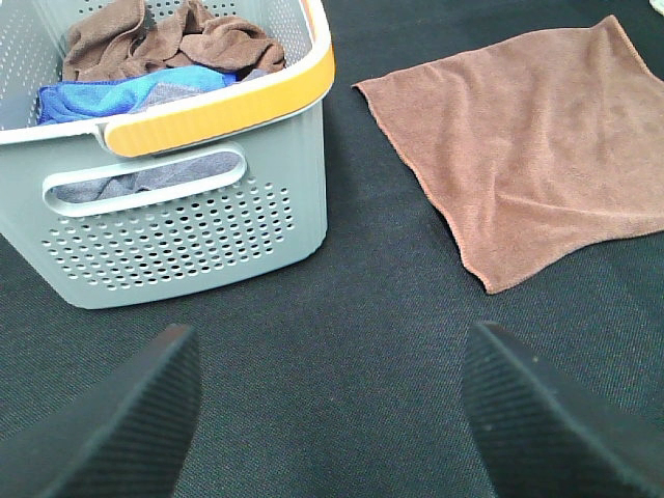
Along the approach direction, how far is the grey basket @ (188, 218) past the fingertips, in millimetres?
The forward distance from the fingertips along the gripper's pointing direction to the grey basket @ (188, 218) is 230 millimetres.

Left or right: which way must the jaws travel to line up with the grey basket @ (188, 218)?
To reach the grey basket @ (188, 218), the hand has to go left.

